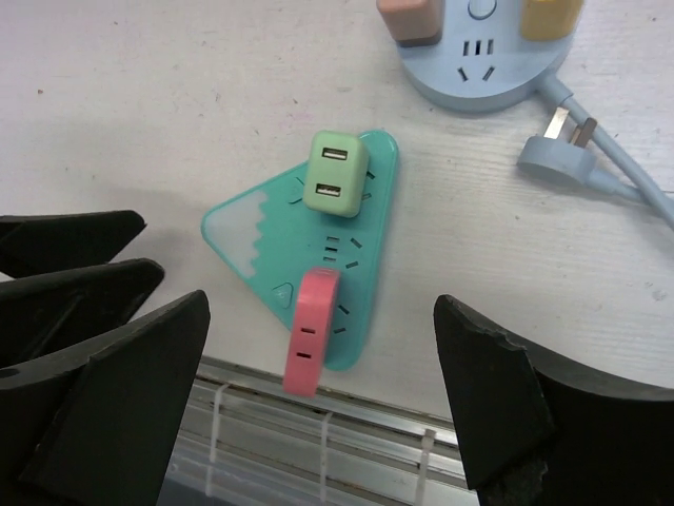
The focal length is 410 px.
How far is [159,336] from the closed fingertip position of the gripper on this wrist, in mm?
57

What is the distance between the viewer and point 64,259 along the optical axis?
259 millimetres

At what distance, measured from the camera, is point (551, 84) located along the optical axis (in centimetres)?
22.1

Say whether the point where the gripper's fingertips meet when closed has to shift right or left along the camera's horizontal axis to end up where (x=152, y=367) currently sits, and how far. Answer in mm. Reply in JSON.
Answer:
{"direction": "left", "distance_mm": 42}

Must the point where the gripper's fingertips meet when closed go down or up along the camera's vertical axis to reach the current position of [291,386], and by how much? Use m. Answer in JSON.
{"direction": "down", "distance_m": 0.047}

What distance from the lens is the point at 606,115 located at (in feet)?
0.751

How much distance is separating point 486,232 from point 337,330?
11.0 centimetres

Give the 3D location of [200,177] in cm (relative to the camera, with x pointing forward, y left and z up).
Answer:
(32.5, 10.8, 6.4)

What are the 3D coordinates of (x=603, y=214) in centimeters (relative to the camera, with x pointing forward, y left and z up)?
(23.2, -15.1, 2.5)

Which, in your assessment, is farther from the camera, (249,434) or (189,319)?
(249,434)

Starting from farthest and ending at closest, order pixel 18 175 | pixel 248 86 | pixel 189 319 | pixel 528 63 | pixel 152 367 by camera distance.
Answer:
pixel 18 175 > pixel 248 86 > pixel 528 63 > pixel 189 319 > pixel 152 367

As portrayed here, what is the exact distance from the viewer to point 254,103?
0.305 metres

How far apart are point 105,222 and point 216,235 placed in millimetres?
73

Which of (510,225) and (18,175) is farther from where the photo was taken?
(18,175)

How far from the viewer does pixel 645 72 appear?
0.727 feet

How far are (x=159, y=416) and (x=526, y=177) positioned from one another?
0.228m

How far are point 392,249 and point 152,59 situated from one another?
253mm

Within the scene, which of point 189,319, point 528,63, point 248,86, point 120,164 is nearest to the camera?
point 189,319

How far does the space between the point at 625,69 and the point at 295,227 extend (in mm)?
205

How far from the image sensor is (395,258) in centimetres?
27.5

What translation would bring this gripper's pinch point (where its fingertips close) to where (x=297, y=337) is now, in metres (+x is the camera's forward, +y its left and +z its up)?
(0.052, 0.013, -0.022)

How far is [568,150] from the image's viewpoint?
0.681 ft

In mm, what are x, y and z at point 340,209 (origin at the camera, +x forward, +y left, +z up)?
(205, -2, 25)

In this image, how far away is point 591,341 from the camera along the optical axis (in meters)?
0.238

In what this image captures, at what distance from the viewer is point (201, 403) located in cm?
34.2

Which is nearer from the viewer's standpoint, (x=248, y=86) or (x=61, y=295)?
(x=61, y=295)

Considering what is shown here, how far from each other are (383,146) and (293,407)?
0.661 feet
